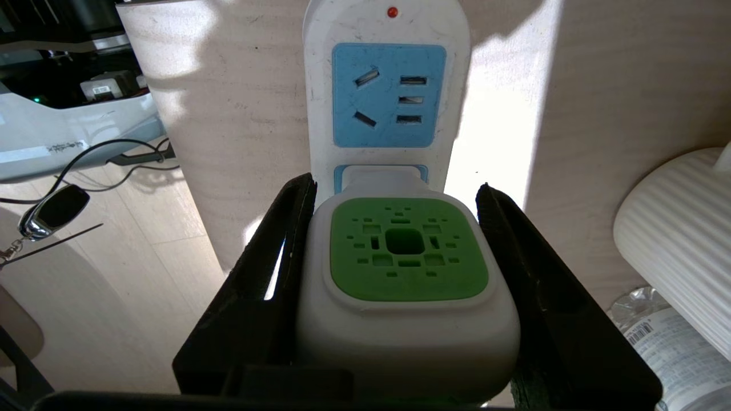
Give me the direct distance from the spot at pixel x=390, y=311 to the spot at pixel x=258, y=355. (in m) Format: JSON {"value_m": 0.024}
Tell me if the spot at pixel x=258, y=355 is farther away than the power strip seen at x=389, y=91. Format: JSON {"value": false}
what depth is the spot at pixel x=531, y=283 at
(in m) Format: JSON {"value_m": 0.078}
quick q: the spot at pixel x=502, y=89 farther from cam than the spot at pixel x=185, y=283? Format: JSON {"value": false}
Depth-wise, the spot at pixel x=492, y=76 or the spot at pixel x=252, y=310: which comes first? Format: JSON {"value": "spot at pixel x=252, y=310"}
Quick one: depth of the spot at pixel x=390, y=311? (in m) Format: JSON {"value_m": 0.069}
